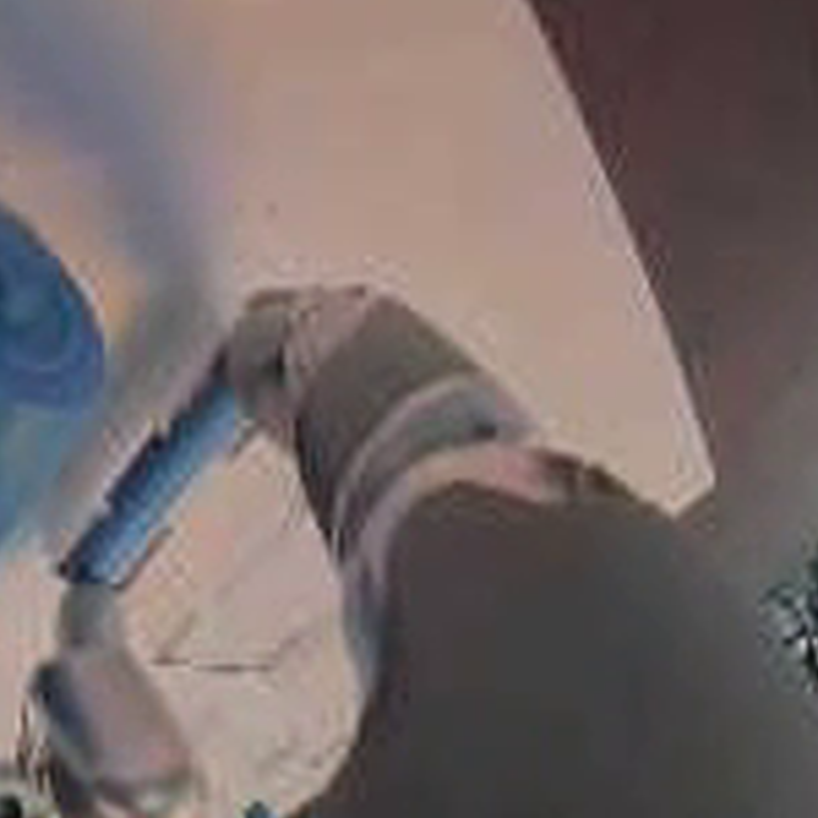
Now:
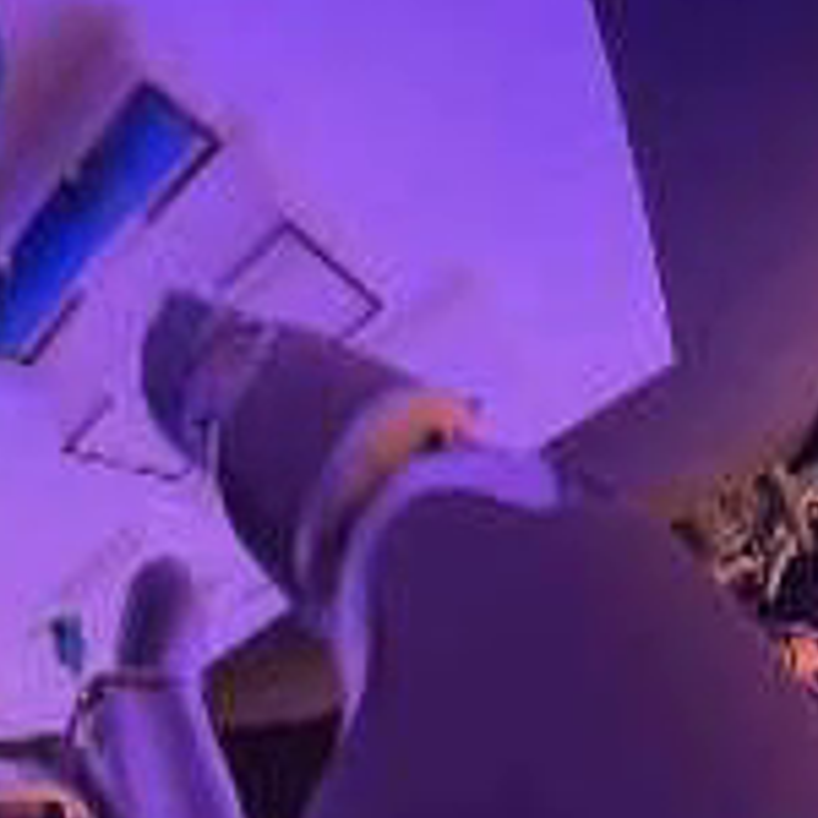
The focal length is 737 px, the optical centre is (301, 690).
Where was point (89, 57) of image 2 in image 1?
[176, 329]
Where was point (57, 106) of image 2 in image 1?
[143, 367]
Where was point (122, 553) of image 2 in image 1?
[208, 740]
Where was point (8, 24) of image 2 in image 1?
[97, 302]
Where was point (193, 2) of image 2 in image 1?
[259, 263]
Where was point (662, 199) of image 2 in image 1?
[690, 343]
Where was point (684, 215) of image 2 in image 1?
[712, 352]
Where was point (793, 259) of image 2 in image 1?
out of view
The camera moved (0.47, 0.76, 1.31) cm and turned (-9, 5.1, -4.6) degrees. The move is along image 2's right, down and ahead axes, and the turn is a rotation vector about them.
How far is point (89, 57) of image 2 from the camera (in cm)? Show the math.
Match in image 1: (176, 329)
Lens distortion: too large to triangulate
Depth by eye ≈ 9.6 cm
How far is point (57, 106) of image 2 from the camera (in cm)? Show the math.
Match in image 1: (143, 367)
Lens distortion: too large to triangulate
Depth by eye ≈ 10.0 cm
